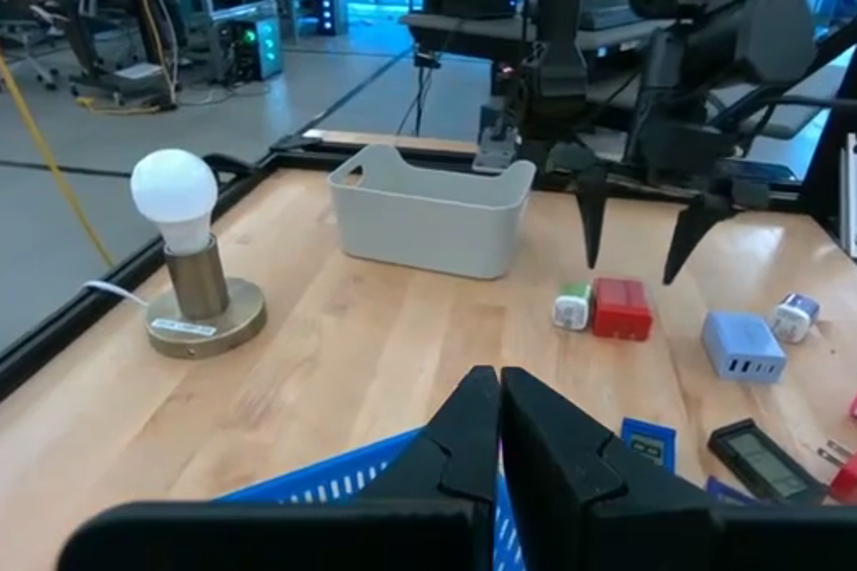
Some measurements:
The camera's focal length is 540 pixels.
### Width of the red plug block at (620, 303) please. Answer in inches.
1.8 inches

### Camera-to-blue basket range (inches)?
11.2 inches

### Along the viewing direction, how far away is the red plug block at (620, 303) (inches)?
18.3 inches

